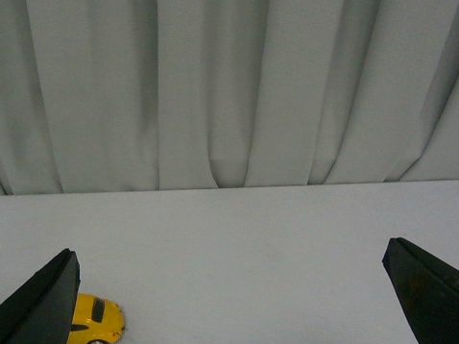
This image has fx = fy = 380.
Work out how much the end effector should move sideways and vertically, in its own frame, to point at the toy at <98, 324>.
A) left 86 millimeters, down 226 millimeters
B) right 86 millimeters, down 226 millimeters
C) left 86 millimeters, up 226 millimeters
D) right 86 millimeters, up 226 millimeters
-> A)
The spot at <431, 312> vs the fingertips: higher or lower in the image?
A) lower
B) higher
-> A)
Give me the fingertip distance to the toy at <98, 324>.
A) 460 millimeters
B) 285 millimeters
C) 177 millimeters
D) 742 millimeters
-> B)
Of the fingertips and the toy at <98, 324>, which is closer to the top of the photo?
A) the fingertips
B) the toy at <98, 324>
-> A)
